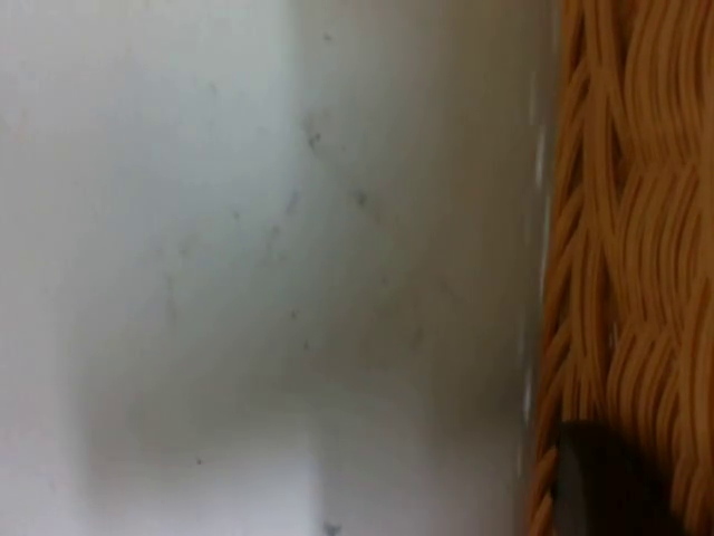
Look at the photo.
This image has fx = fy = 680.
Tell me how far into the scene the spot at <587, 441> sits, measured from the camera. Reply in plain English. The picture puts the spot at <587, 441> at a depth of 11.5 cm.
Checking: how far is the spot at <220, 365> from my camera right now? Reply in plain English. In this image, the depth of the spot at <220, 365> is roughly 11.7 cm.
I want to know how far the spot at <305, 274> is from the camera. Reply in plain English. As far as I can tell, the spot at <305, 274> is 12.3 cm from the camera.
